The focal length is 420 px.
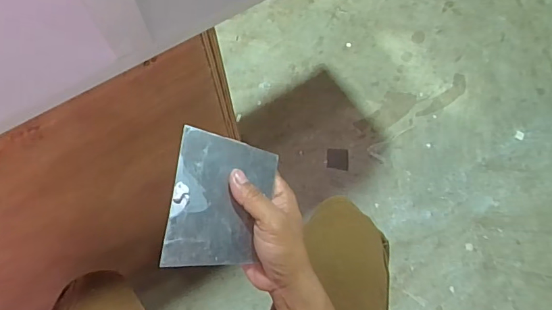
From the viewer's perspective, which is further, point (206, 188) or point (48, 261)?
point (48, 261)

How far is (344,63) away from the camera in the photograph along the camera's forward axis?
3.858ft

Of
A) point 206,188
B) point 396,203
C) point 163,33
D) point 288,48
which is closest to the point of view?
point 206,188

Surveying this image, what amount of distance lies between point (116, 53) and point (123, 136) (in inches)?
5.40

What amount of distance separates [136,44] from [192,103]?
148mm

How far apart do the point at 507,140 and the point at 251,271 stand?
954 millimetres

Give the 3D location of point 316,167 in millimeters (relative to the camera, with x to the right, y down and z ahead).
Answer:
(101, 32, 1048)

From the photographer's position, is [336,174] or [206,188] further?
[336,174]

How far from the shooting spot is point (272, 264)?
361 millimetres

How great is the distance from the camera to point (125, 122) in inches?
19.52

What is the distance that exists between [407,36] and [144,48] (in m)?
0.976

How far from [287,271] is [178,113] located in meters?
0.276

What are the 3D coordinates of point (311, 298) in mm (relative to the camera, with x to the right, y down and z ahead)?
(32, 129, 377)

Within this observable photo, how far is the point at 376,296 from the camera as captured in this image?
45.8 cm

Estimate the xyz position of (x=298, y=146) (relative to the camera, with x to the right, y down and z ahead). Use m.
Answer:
(0.058, -0.022, 1.064)

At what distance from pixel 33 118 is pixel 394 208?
31.71 inches

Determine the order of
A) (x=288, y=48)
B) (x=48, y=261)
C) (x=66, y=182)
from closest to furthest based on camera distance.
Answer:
(x=66, y=182) → (x=48, y=261) → (x=288, y=48)

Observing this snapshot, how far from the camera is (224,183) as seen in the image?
0.382 meters

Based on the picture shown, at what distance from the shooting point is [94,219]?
0.645 metres

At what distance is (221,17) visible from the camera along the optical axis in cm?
44.3

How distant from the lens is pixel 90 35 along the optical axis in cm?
37.1

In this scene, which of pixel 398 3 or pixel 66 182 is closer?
pixel 66 182

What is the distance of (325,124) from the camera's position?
43.00 inches
